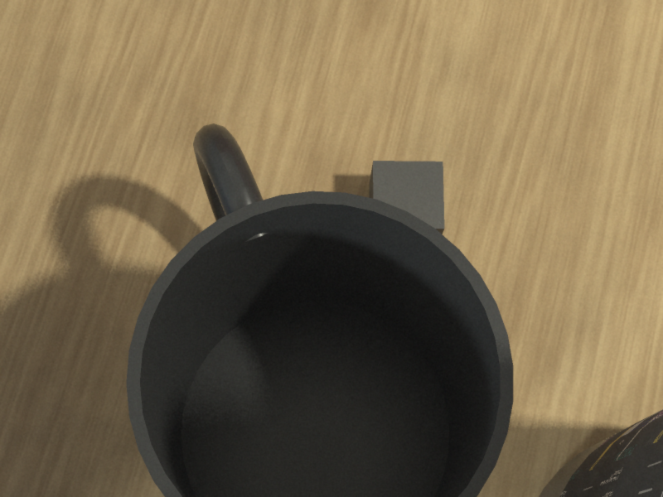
- Judge whether the mug at (316, 350) lies more than 0.6 m away from the camera. Return a boolean.
- False
- How far from the camera would you say the point at (89, 228) is? No need to be exact.
- 0.39 m.
- distance camera the point at (323, 483)
No need to be exact.
- 0.37 m.
- depth from camera for the point at (404, 236)
No need to be exact.
- 0.29 m.
